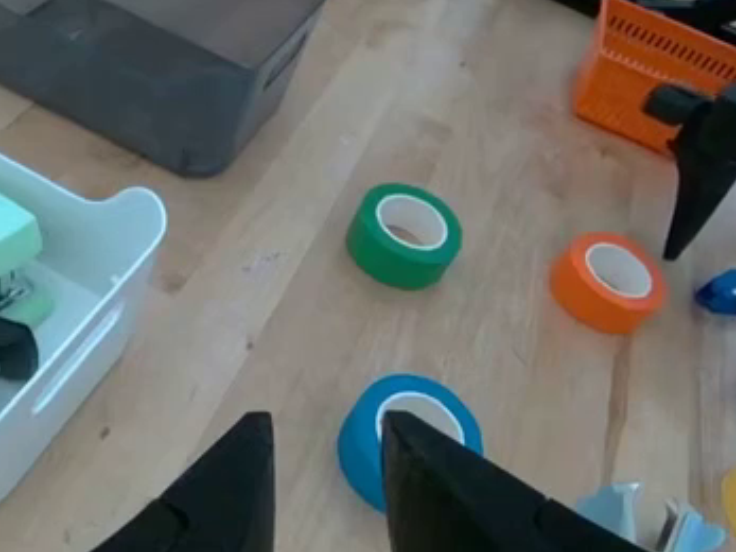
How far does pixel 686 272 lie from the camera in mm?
501

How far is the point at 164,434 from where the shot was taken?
28.7 cm

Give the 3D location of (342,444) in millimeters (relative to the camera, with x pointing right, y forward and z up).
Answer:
(-12, 307, -76)

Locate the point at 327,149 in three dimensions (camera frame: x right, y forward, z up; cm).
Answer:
(-2.7, 45.3, 8.2)

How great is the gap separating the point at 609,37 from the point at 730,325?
295 mm

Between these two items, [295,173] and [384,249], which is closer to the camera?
[384,249]

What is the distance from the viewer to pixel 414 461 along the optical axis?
88 millimetres

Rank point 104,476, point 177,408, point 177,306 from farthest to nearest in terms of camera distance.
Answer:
point 177,306 → point 177,408 → point 104,476

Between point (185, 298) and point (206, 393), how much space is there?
0.182 ft

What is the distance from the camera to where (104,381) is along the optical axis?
0.29 meters

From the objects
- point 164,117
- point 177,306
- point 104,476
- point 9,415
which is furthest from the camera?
point 164,117

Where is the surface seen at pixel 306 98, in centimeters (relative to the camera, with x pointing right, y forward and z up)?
(-4.4, 48.1, 12.2)

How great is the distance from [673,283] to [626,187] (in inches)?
3.55

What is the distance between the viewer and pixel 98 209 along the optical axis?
28.0 centimetres

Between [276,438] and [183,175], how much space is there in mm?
171

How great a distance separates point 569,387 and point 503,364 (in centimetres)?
3.9

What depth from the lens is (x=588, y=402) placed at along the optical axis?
391 millimetres

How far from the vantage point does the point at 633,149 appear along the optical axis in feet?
1.91

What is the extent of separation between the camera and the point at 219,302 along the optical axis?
343mm

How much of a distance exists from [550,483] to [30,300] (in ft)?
0.86

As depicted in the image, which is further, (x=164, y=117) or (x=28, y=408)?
(x=164, y=117)

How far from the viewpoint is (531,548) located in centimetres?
6.6

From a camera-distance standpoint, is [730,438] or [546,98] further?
[546,98]
